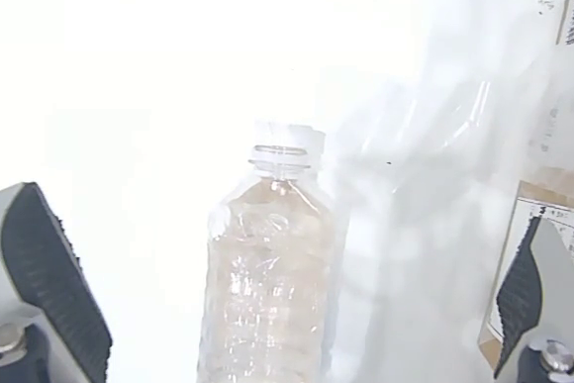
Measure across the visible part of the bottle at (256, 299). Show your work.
True size ≈ 6.9 cm
Edge pixels: (205, 295), (325, 306)
Apparent size = sqrt((325 - 205)^2 + (306 - 295)^2) = 121 px
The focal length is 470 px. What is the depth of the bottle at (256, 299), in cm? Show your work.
Distance from the camera = focal length * true size / apparent size = 470 * 6.9 / 121 = 26.8 cm
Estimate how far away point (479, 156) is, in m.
0.27
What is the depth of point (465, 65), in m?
0.26
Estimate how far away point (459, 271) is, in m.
0.28
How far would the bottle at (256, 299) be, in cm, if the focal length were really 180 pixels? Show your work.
Distance from the camera = focal length * true size / apparent size = 180 * 6.9 / 121 = 10.3 cm
